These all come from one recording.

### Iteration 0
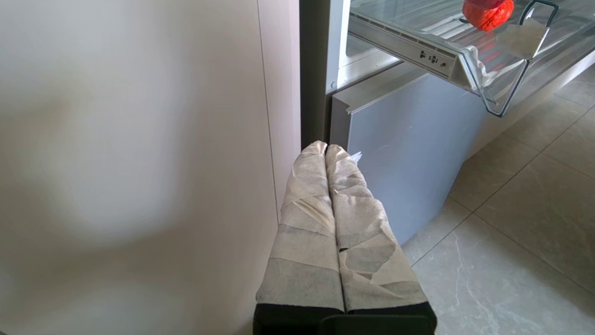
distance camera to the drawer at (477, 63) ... 435 millimeters
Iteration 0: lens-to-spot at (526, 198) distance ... 1400 millimeters
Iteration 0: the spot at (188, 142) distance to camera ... 455 millimeters

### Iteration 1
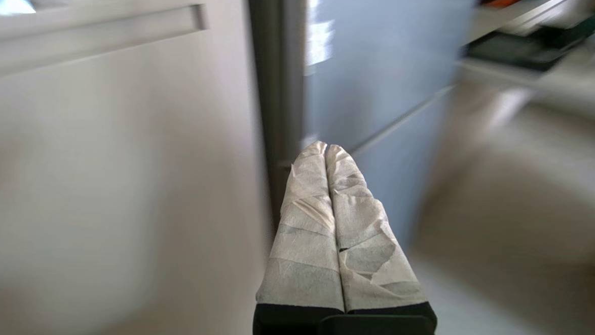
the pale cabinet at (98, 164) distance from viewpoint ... 383 millimeters

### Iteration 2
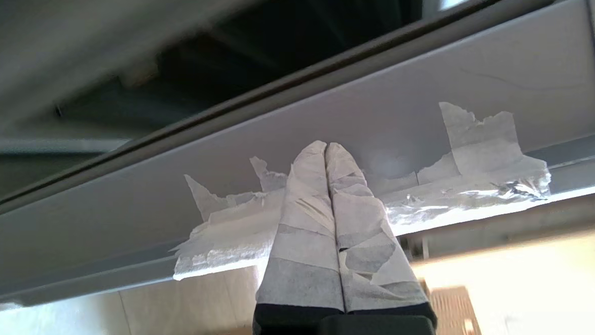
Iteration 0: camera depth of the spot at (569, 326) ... 1034 millimeters

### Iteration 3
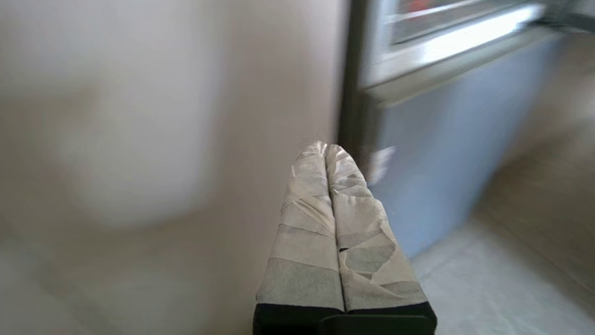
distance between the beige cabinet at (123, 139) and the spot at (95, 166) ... 48 millimeters
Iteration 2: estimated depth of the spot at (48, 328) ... 947 millimeters
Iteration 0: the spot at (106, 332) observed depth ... 568 millimeters

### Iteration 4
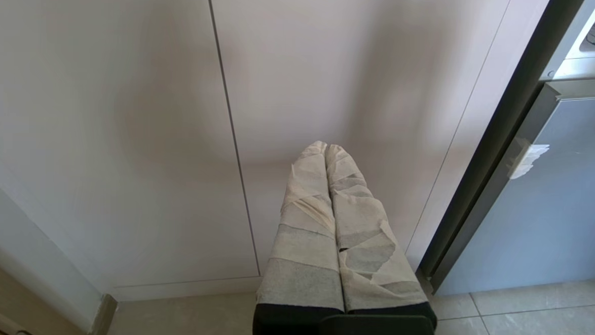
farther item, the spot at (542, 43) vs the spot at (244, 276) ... the spot at (244, 276)
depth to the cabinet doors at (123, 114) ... 579 millimeters
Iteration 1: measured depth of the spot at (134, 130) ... 397 millimeters
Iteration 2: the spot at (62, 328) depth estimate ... 976 millimeters
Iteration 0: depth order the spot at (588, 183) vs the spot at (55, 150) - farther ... the spot at (588, 183)
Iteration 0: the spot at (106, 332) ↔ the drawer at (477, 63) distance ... 724 millimeters
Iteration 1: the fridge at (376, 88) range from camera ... 620 millimeters
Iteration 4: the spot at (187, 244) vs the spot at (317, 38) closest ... the spot at (317, 38)
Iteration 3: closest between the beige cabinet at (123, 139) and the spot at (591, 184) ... the beige cabinet at (123, 139)
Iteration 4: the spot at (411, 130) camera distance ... 675 millimeters
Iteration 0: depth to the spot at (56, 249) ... 418 millimeters
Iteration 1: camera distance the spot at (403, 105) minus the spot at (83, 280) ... 319 millimeters
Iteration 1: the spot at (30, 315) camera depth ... 400 millimeters
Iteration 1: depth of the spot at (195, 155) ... 483 millimeters
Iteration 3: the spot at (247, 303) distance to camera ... 859 millimeters
